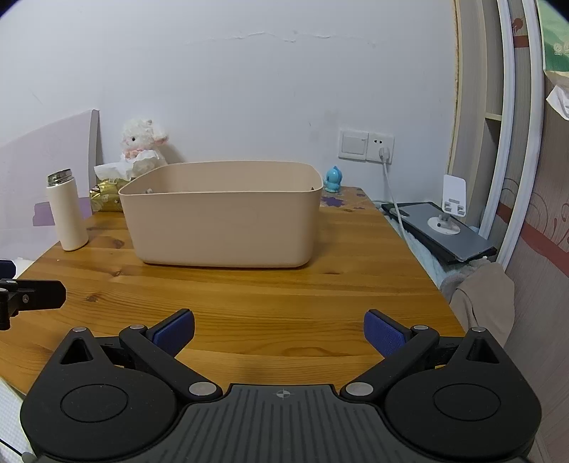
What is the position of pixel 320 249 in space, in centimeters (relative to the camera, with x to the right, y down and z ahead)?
(6.4, -0.2, 43.6)

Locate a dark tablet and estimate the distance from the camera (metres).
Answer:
(422, 232), 0.601 metres

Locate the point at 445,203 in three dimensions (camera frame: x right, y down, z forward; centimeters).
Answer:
(40.3, -11.4, 55.9)

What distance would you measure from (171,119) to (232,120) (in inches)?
7.53

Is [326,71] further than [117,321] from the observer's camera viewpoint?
Yes

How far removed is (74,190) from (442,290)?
0.75m

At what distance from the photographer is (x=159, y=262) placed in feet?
1.19

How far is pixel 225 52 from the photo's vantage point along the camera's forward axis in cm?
58.8

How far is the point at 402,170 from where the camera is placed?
754mm

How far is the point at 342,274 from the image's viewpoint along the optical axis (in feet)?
1.22

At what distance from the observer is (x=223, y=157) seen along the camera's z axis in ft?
2.45

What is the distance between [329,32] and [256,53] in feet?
0.71

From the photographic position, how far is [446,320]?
0.28m

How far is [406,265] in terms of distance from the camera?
39.6 cm

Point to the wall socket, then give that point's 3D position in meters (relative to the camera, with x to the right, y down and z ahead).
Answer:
(366,145), at (0.252, -0.309, 0.717)

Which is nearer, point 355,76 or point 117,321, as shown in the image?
point 117,321

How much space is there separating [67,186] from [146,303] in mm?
289

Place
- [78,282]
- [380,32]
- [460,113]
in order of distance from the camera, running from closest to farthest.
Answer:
[78,282] < [380,32] < [460,113]

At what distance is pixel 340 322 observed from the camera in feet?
0.95
